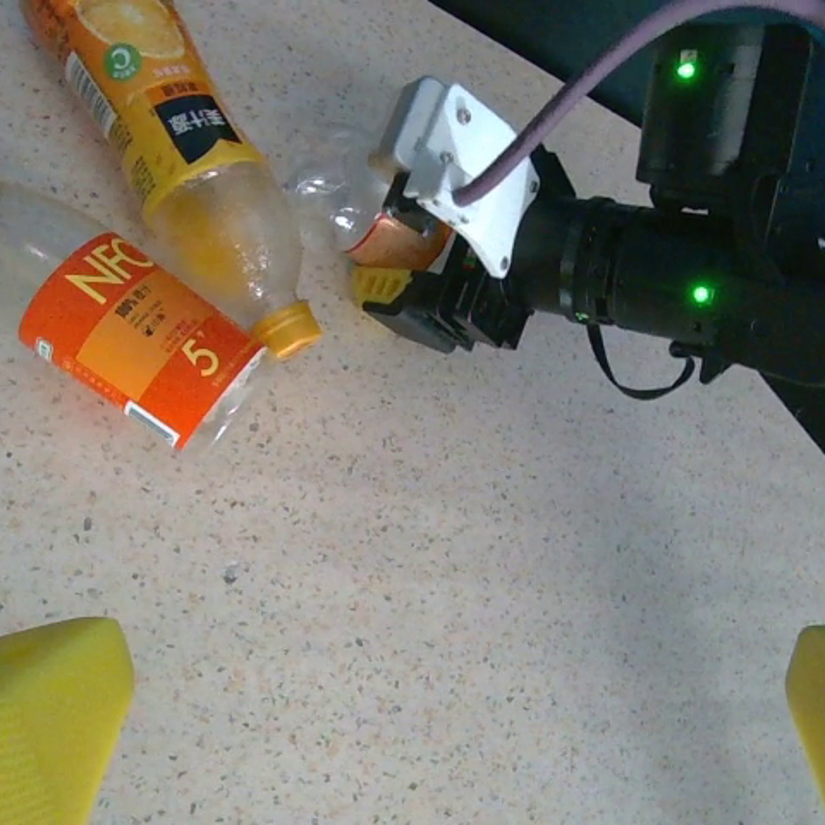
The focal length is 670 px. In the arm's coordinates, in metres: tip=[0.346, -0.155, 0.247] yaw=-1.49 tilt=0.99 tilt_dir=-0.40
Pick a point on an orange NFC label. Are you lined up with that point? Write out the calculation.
Orange NFC label: pixel (133, 336)
Spot straight below the gripper: (137, 656)
Offset right in the image ≈ -0.030 m
Offset up in the image ≈ 0.114 m
Image right, in the arm's axes = (cos(yaw), sin(yaw)) = (cos(-1.49), sin(-1.49)) = (0.081, -0.997)
Image up, in the arm's axes = (-sin(yaw), cos(yaw)) = (0.997, 0.081)
Move = offset right × image right + offset up × image up = -0.030 × (0.081, -0.997) + 0.114 × (0.997, 0.081) = (0.111, 0.039) m
Target = tip + move = (0.346, -0.155) + (0.111, 0.039) = (0.457, -0.116) m
Length of the move = √(0.111² + 0.039²) = 0.118 m
Lined up (within 0.02 m)? 0.118 ≥ 0.02, so no
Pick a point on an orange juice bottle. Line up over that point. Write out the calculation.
Orange juice bottle: pixel (155, 119)
Spot straight below the gripper: (137, 656)
Offset right in the image ≈ -0.037 m (as if seen from straight overhead; perspective puts the point's pixel right of the landing spot)
Offset up in the image ≈ 0.220 m
Image right, in the arm's axes = (cos(yaw), sin(yaw)) = (cos(-1.49), sin(-1.49)) = (0.081, -0.997)
Image up, in the arm's axes = (-sin(yaw), cos(yaw)) = (0.997, 0.081)
Move = offset right × image right + offset up × image up = -0.037 × (0.081, -0.997) + 0.220 × (0.997, 0.081) = (0.216, 0.055) m
Target = tip + move = (0.346, -0.155) + (0.216, 0.055) = (0.562, -0.100) m
Length of the move = √(0.216² + 0.055²) = 0.223 m
Lined up already (within 0.02 m)? 0.223 ≥ 0.02, so no
